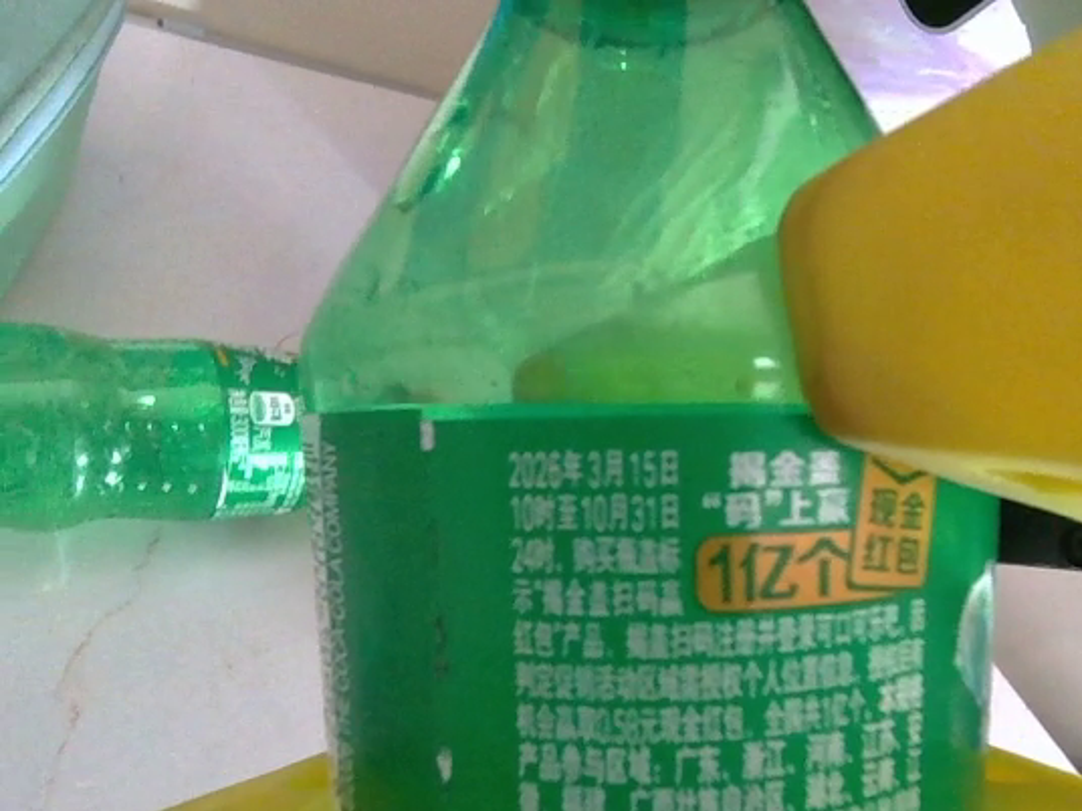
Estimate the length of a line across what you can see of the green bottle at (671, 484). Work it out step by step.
Physical size: about 4.7 cm
Edge pixels: (309, 484), (949, 484)
Apparent size = 949 - 309 = 640 px
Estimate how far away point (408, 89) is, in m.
0.596
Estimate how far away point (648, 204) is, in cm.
5.2
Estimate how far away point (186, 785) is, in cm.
23.0
